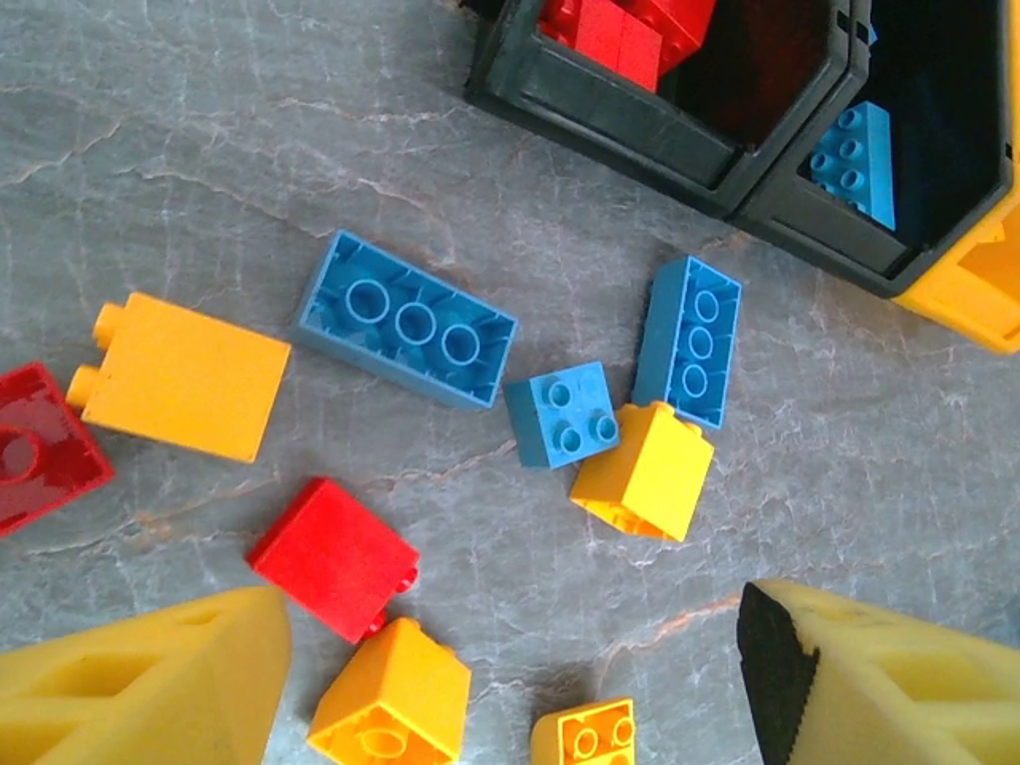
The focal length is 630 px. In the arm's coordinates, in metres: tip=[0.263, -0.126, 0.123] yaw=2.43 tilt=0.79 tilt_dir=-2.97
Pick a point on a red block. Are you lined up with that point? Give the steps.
Red block: at (327, 553)
Spot straight below the gripper: (327, 546)
Offset right in the picture ≈ 0.001 m
Offset up in the picture ≈ -0.002 m
Picture right, in the arm's axes = (cos(yaw), sin(yaw)) = (cos(2.43), sin(2.43)) = (-0.757, 0.653)
Picture up, in the arm's axes = (-sin(yaw), cos(yaw)) = (-0.653, -0.757)
Move = offset right · picture right + offset up · picture up = 0.001 · (-0.757, 0.653) + (-0.002) · (-0.653, -0.757) = (0.001, 0.002) m
New position = tip + move = (0.263, -0.126) + (0.001, 0.002) = (0.264, -0.124) m
Distance to move = √(0.001² + 0.002²) = 0.002 m
Lined up (within 0.02 m)? 0.002 < 0.02, so yes
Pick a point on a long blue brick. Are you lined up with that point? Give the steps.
Long blue brick: at (373, 311)
Spot straight below the gripper: (327, 546)
Offset right in the picture ≈ 0.013 m
Offset up in the picture ≈ 0.069 m
Picture right, in the arm's axes = (cos(yaw), sin(yaw)) = (cos(2.43), sin(2.43)) = (-0.757, 0.653)
Picture up, in the arm's axes = (-sin(yaw), cos(yaw)) = (-0.653, -0.757)
Move = offset right · picture right + offset up · picture up = 0.013 · (-0.757, 0.653) + 0.069 · (-0.653, -0.757) = (-0.055, -0.044) m
New position = tip + move = (0.263, -0.126) + (-0.055, -0.044) = (0.208, -0.170) m
Distance to move = √((-0.055)² + (-0.044)²) = 0.070 m
Lined up (within 0.02 m)? 0.070 ≥ 0.02, so no
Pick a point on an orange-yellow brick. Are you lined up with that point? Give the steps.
Orange-yellow brick: at (643, 485)
Spot straight below the gripper: (327, 546)
Offset right in the picture ≈ 0.103 m
Offset up in the picture ≈ 0.015 m
Picture right, in the arm's axes = (cos(yaw), sin(yaw)) = (cos(2.43), sin(2.43)) = (-0.757, 0.653)
Picture up, in the arm's axes = (-sin(yaw), cos(yaw)) = (-0.653, -0.757)
Move = offset right · picture right + offset up · picture up = 0.103 · (-0.757, 0.653) + 0.015 · (-0.653, -0.757) = (-0.088, 0.056) m
New position = tip + move = (0.263, -0.126) + (-0.088, 0.056) = (0.175, -0.070) m
Distance to move = √((-0.088)² + 0.056²) = 0.104 m
Lined up (within 0.02 m)? 0.104 ≥ 0.02, so no
